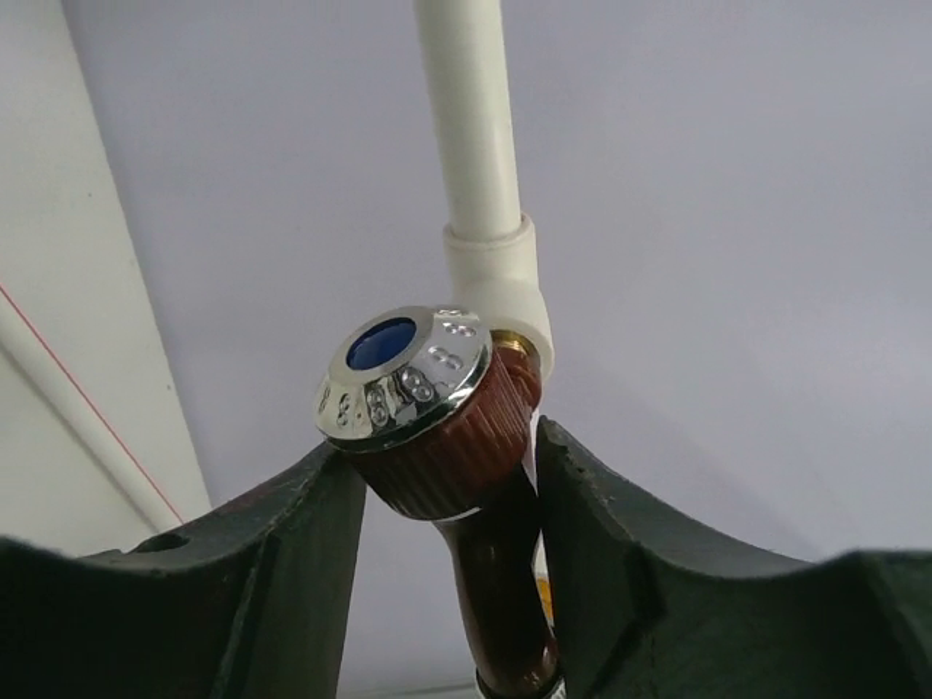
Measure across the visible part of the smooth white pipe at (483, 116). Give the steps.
Actual size ≈ 2.5 cm
Edges: (435, 122), (510, 114)
Apparent size = √((510 - 435)² + (122 - 114)²) = 75 px
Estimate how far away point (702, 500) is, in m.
0.728
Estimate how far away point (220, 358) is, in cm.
68.3
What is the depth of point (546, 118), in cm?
61.0
